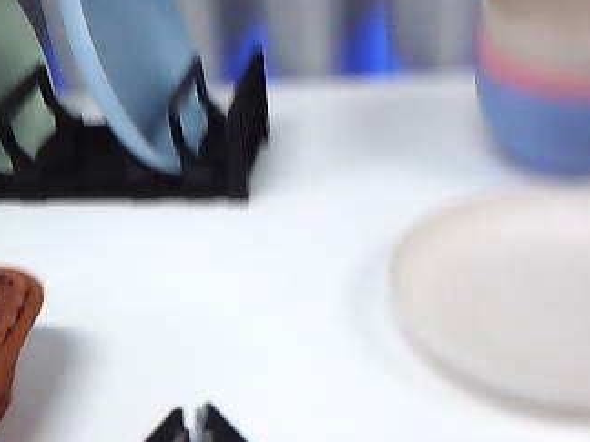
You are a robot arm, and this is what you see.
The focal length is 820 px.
From the camera's viewpoint, the farther of the spot at [275, 139] and the spot at [82, 304] is the spot at [275, 139].
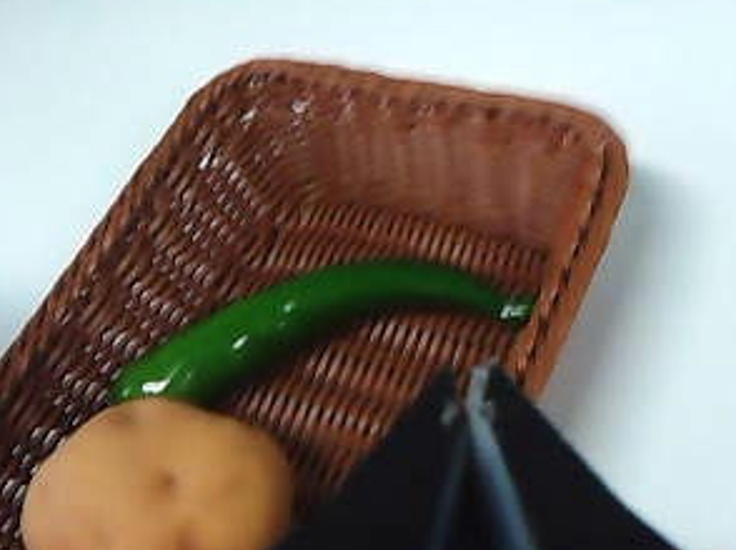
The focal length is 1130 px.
From the camera's viewpoint, the farther of the potato @ [156, 503] and the spot at [88, 211] is the spot at [88, 211].
